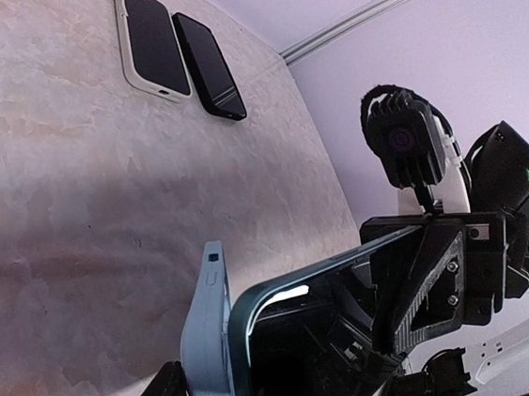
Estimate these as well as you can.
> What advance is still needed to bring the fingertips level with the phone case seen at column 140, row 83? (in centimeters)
21.2cm
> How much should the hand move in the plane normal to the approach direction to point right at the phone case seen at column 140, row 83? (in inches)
3.3in left and 2.8in up
